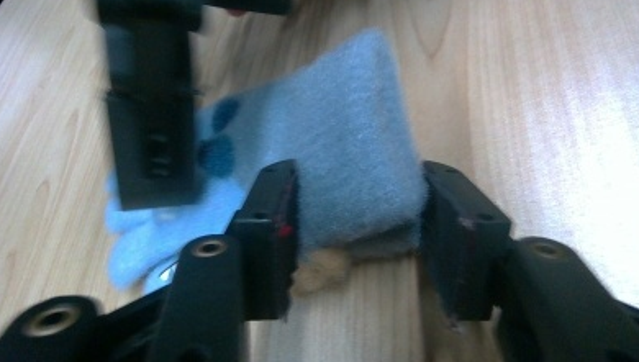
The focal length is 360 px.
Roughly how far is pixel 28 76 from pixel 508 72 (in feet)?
1.146

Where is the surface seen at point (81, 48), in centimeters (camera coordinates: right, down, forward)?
(-18.0, -10.0, 26.8)

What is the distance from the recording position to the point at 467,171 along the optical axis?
0.110m

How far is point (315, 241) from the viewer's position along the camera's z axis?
0.309 ft

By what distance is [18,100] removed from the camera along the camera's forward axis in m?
0.277

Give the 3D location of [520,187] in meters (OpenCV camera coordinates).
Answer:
(0.058, 0.002, 0.102)

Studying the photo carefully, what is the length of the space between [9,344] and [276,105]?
95mm

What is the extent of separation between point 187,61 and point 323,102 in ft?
0.135

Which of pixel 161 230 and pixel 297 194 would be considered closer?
pixel 297 194

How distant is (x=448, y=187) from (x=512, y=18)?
0.085 m

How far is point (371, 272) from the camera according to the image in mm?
109

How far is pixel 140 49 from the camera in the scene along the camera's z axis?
0.096m

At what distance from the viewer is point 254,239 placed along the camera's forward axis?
0.242ft

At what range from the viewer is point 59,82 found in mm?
259

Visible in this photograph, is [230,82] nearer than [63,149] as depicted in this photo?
Yes

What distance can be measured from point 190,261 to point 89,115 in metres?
0.204

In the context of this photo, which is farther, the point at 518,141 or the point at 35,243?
the point at 35,243

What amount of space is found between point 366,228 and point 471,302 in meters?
0.028

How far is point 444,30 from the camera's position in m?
0.136

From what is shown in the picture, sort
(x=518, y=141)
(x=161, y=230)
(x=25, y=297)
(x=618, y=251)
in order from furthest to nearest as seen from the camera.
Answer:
(x=25, y=297) > (x=161, y=230) > (x=518, y=141) > (x=618, y=251)

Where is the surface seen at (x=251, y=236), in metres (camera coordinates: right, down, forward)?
(-0.014, 0.012, 0.074)

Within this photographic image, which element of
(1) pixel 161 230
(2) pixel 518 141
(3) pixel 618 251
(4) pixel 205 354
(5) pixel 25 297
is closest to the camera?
(4) pixel 205 354

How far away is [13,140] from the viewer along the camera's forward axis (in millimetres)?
252
